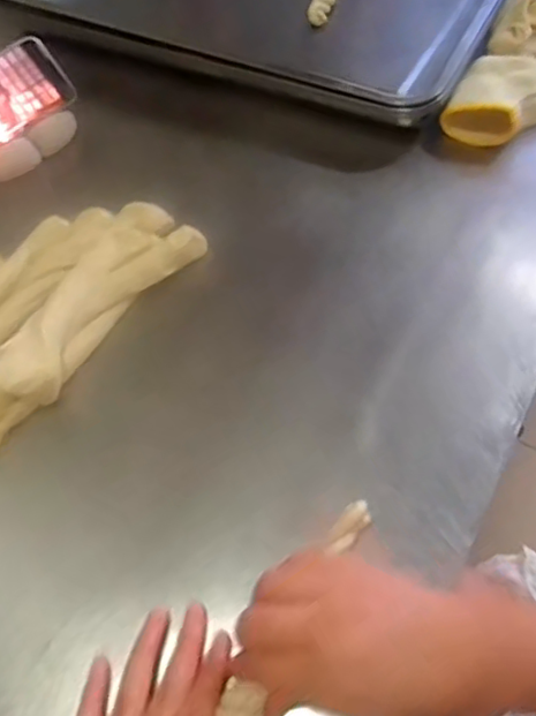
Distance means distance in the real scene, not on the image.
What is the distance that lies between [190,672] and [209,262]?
0.296m

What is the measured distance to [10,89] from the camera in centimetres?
67.2

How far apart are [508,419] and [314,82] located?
13.79 inches

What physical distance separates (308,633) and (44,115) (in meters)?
0.548

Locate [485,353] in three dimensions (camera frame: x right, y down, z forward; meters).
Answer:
(0.164, -0.005, 0.516)

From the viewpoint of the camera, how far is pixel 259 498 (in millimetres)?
502

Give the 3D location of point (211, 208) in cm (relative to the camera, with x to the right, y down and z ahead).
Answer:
(-5.2, -13.9, 62.9)

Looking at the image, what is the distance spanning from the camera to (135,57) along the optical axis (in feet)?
2.488

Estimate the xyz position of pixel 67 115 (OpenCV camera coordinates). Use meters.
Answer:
(-0.208, -0.252, 0.706)

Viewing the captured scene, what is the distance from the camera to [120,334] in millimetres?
561

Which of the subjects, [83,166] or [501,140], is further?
[83,166]

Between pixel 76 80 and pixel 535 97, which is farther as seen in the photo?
pixel 76 80

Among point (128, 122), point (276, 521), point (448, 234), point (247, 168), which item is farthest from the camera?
point (128, 122)

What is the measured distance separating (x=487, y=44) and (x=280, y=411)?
0.420 m

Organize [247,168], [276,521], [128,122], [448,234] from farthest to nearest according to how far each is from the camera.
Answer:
[128,122] > [247,168] > [448,234] > [276,521]

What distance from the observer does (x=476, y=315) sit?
1.743ft

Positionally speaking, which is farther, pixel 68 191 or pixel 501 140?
pixel 68 191

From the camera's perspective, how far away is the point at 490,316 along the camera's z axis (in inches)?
20.92

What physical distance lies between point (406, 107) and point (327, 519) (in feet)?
1.196

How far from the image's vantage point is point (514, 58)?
607 mm

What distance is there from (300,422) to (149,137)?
1.216 feet

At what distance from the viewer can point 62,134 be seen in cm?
70.5

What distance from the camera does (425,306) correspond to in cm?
53.4
